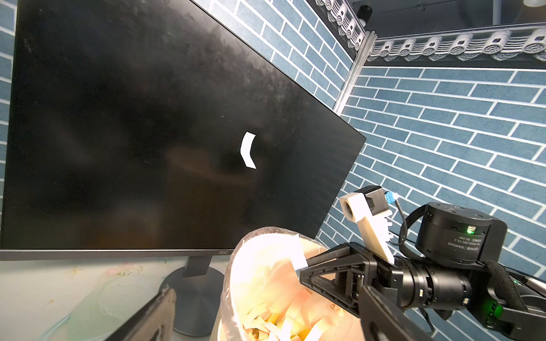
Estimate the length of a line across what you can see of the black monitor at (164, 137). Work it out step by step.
Actual size ≈ 35.9 cm
Edge pixels: (117, 256), (213, 18)
Apparent size = √((213 − 117)² + (256 − 18)²) = 257 px
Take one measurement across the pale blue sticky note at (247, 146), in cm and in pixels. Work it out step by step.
Actual size ≈ 6.2 cm
Edge pixels: (247, 131), (248, 167)
Apparent size = √((248 − 247)² + (167 − 131)²) = 36 px
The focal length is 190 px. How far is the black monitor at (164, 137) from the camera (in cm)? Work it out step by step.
Depth = focal length × actual size / apparent size = 190 × 35.9 / 257 = 26.5 cm
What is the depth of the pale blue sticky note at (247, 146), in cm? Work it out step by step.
Depth = focal length × actual size / apparent size = 190 × 6.2 / 36 = 32.7 cm
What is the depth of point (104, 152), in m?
0.246
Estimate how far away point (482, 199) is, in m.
0.523
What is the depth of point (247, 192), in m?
0.386
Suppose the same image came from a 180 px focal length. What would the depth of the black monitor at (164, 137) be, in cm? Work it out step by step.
Depth = focal length × actual size / apparent size = 180 × 35.9 / 257 = 25.1 cm
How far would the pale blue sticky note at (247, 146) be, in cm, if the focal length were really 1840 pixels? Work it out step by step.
Depth = focal length × actual size / apparent size = 1840 × 6.2 / 36 = 316.9 cm
